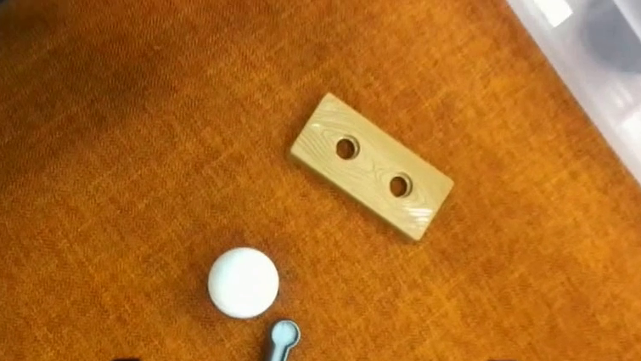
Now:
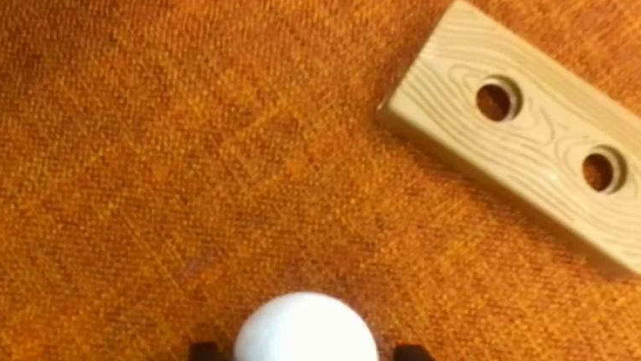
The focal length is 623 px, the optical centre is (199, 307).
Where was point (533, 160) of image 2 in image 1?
[363, 181]
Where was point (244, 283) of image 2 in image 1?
[214, 242]
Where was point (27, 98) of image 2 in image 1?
[99, 141]
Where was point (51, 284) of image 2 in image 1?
[113, 242]
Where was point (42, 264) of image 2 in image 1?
[109, 231]
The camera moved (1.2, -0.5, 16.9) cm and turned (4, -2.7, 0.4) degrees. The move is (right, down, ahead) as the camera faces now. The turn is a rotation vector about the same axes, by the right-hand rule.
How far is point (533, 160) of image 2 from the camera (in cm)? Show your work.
Same point in image 1: (363, 181)
Lens distortion: small
Corrected for the turn = (363, 181) rotated by (-4, 2.7, -0.4) degrees = (392, 223)
Parallax in x = 392 - 533 = -141 px
Pixels from centre = 392 - 199 = 193 px
Depth = (focal length * move right - pixels from centre * move ahead) / parallax = (623 * 1.2 - 193 * 16.9) / (-141) = (747.6 - 3261.7) / (-141) = -2514.1 / (-141) = 17.8 cm
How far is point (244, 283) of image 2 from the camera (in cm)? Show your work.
Same point in image 1: (214, 242)
Lens distortion: small
Corrected for the turn = (214, 242) rotated by (-4, 2.7, -0.4) degrees = (243, 285)
Parallax in y = 285 - 283 = 2 px, too small to triangulate
Depth by eye ~ 18.6 cm
